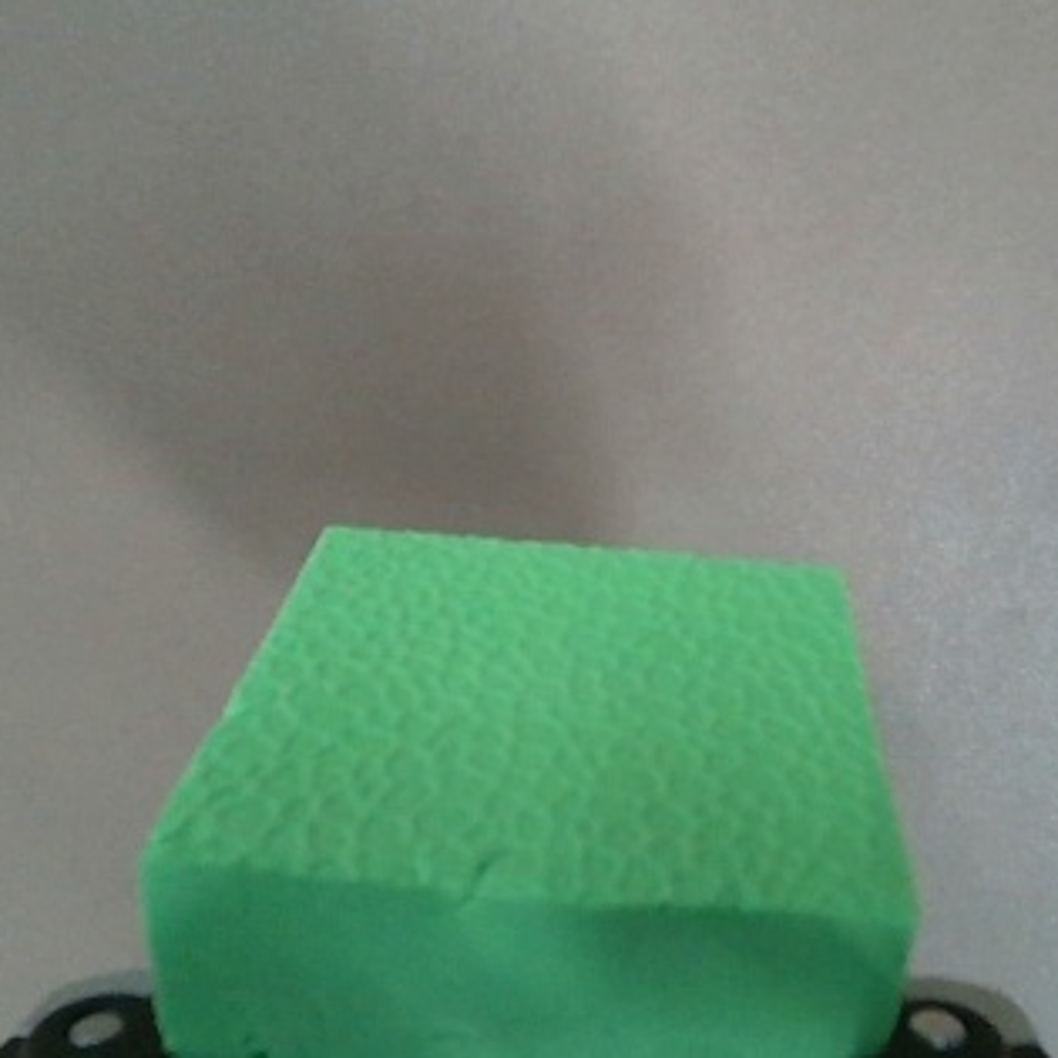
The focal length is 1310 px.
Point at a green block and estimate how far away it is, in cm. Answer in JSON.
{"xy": [529, 881], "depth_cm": 10.0}
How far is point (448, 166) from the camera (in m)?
0.218
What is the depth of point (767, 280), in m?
0.222
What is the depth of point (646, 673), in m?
0.126
